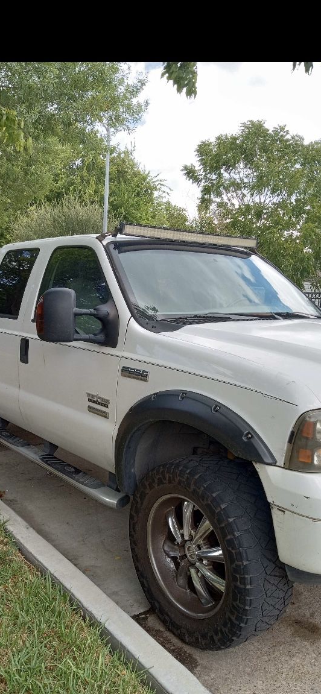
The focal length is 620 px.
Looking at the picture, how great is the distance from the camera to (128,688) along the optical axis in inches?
88.3

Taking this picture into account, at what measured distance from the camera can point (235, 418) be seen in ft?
7.99

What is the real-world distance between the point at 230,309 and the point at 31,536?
1.75 m

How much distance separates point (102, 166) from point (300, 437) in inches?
1253

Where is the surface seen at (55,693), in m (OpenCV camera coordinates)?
(-0.39, 1.28, 2.20)

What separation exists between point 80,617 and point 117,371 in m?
1.20

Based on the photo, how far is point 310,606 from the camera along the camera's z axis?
3180mm

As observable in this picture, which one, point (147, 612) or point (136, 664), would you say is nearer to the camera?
point (136, 664)

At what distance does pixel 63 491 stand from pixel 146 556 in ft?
6.42

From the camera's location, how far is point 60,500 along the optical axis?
4.51 metres

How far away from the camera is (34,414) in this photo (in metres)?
4.06

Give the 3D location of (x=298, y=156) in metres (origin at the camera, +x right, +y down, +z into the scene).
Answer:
(3.66, -5.03, 17.09)

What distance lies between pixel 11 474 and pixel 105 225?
2129 centimetres

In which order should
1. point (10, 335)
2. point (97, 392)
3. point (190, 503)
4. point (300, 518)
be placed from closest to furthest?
point (300, 518), point (190, 503), point (97, 392), point (10, 335)

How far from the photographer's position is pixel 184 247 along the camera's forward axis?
3866mm

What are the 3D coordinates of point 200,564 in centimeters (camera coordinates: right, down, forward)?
(17, 94, 264)

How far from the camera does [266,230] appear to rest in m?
16.4

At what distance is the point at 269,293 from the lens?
3.92 meters

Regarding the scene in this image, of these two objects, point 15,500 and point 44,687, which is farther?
point 15,500

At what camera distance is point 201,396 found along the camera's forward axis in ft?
8.59

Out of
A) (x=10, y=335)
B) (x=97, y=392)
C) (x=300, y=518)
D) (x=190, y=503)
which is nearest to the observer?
(x=300, y=518)

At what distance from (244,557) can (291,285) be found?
234 cm

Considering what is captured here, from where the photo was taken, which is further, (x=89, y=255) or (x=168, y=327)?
(x=89, y=255)
